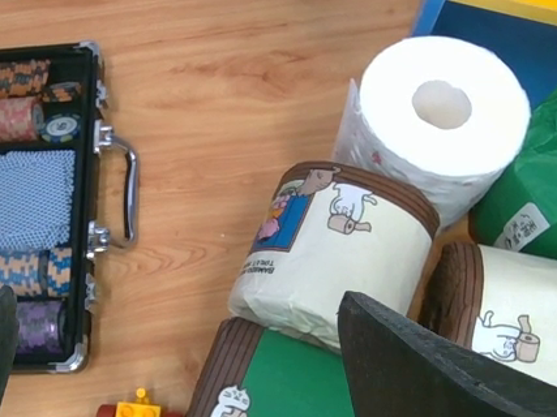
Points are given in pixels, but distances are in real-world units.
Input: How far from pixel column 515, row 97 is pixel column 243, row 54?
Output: It's about 254 millimeters.
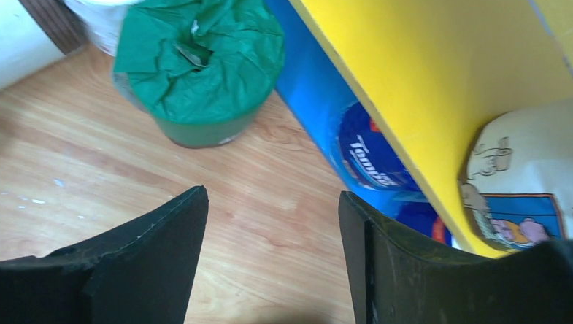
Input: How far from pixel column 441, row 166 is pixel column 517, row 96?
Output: It's about 107 millimeters.
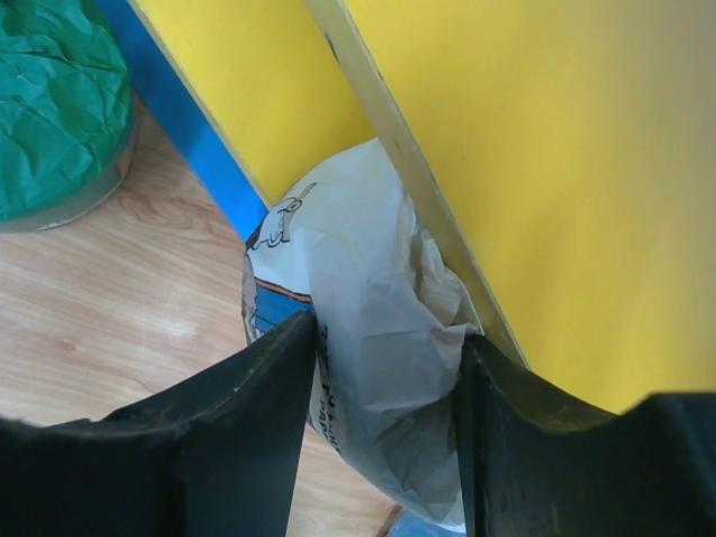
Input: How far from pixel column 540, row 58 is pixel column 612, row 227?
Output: It's about 49 millimeters.
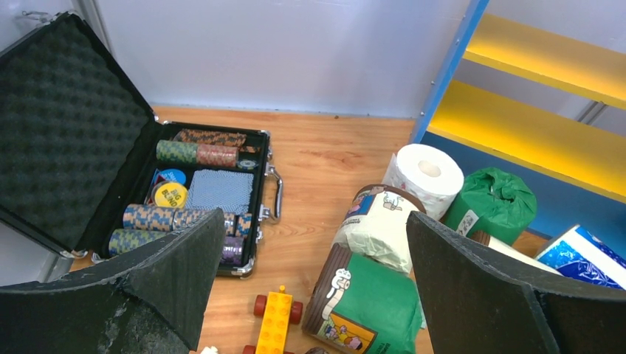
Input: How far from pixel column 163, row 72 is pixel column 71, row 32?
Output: It's about 213 millimeters.
